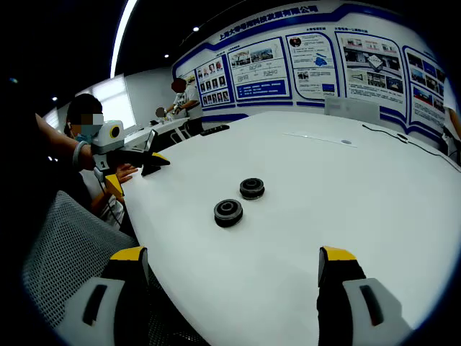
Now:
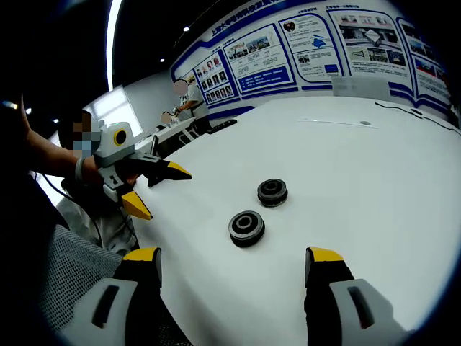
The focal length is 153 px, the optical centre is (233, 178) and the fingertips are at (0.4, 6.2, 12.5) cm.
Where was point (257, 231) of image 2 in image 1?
[236, 214]
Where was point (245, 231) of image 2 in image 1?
[227, 213]
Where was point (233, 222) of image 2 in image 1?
[218, 206]
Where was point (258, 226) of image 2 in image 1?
[237, 211]
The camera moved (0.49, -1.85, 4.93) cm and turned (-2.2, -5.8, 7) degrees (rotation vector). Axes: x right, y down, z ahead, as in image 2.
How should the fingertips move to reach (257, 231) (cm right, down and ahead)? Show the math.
Match in image 1: (236, 214)
Lens distortion: too large to triangulate
Depth by eye ≈ 15.8 cm
Right of the camera ≈ 2.6 cm
Down from the camera ≈ 5.8 cm
From the fingertips = (right, down, depth) - fingertips = (2.6, 5.8, 15.8) - (0.4, 6.2, 12.5) = (2.2, -0.4, 3.3) cm
Would the fingertips close on that exact spot? no
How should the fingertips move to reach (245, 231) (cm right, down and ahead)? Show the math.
Match in image 1: (227, 213)
Lens distortion: small
Without the rotation = (227, 213) rotated by (2.2, 5.8, -7) degrees = (246, 206)
Disparity in y = 206 - 231 = -25 px
Pixels from centre = 206 - 178 = 28 px
Depth = (focal length * move down - pixels from centre * move ahead) / disparity = (153 * (-1.85) - 28 * 4.93) / (-25) = (-283.05 - 138.04) / (-25) = -421.09 / (-25) = 16.8 cm
Right of the camera ≈ 1.4 cm
Down from the camera ≈ 6.1 cm
From the fingertips = (right, down, depth) - fingertips = (1.4, 6.1, 16.8) - (0.4, 6.2, 12.5) = (1.0, -0.1, 4.3) cm
Would the fingertips close on that exact spot? no
